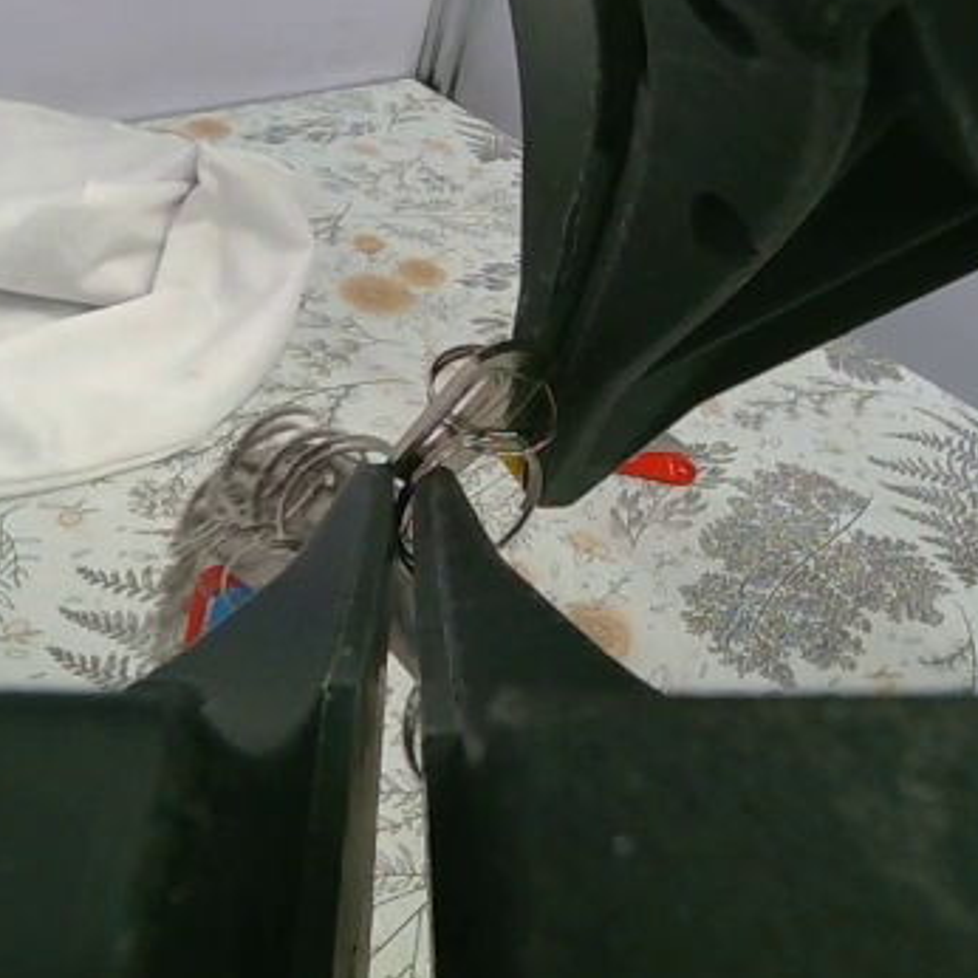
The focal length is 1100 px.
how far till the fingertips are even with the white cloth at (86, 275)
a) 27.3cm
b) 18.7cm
a)
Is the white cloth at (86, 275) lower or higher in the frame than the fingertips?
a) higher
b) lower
a)
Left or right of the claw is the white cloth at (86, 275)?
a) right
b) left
b)
